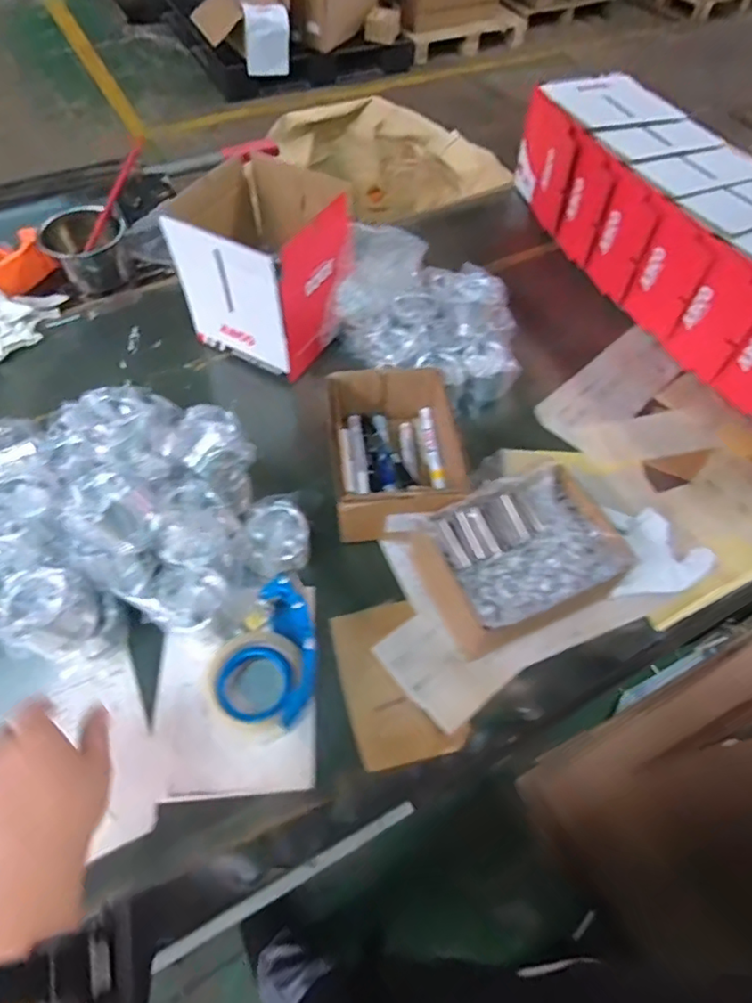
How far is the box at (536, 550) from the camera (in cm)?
63.9
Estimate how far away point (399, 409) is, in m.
0.669
